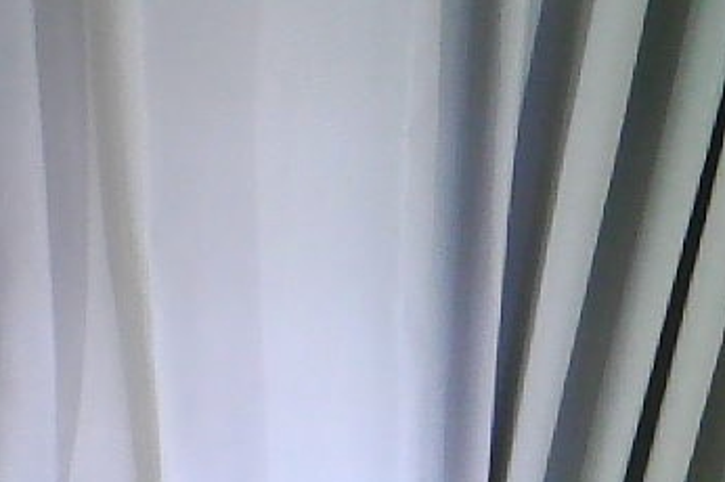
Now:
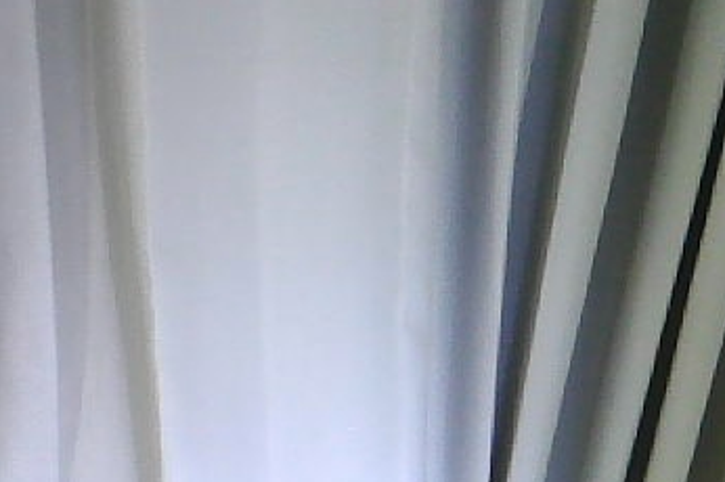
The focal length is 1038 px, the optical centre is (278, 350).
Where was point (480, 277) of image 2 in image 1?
[479, 277]
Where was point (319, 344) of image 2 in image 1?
[318, 344]
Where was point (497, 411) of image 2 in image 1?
[496, 411]
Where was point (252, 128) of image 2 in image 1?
[251, 128]
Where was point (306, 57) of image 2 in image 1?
[305, 56]
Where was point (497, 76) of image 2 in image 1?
[496, 75]
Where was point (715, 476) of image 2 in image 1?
[714, 476]
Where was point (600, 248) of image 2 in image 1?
[599, 247]
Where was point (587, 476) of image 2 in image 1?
[586, 476]
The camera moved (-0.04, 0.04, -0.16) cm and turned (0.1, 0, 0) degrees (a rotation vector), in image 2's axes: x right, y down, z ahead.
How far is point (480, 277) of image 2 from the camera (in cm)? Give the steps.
In image 1: (479, 277)
Lens distortion: small
Corrected for the turn = (479, 277) rotated by (-0.1, 0, 0) degrees = (479, 279)
Disparity in y = 279 − 277 = 2 px, too small to triangulate
Depth ≈ 95.6 cm
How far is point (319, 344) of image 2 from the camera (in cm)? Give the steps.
In image 1: (318, 344)
Lens distortion: small
Corrected for the turn = (318, 344) rotated by (-0.1, 0, 0) degrees = (318, 346)
Disparity in y = 346 − 344 = 2 px, too small to triangulate
Depth ≈ 87.7 cm
